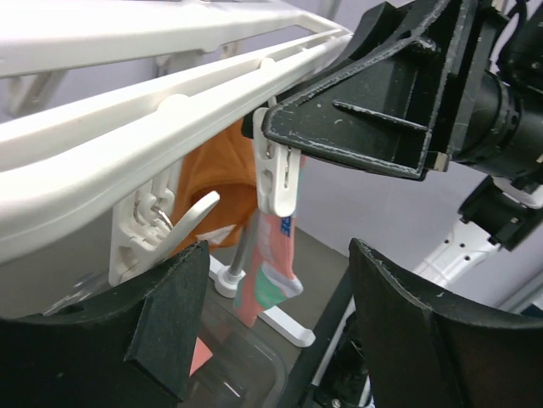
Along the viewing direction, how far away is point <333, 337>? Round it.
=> About 0.63 metres.
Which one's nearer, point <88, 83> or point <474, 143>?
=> Point <474, 143>.
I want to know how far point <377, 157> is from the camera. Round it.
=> About 0.17 metres.
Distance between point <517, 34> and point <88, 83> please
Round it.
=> About 0.84 metres.
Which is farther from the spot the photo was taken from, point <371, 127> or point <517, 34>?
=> Point <517, 34>.
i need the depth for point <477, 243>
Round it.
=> About 0.47 metres.
